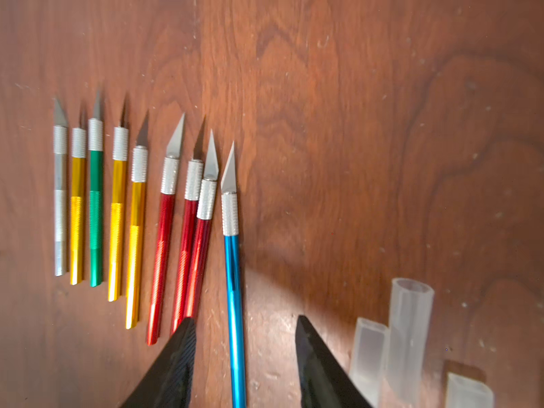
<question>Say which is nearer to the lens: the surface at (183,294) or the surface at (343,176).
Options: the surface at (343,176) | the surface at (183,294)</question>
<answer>the surface at (343,176)</answer>
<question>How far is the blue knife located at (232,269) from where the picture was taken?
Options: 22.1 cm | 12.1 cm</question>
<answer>12.1 cm</answer>
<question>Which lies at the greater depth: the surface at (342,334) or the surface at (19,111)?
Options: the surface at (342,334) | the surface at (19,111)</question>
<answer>the surface at (19,111)</answer>
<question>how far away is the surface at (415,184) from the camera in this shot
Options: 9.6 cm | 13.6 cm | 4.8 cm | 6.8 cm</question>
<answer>9.6 cm</answer>
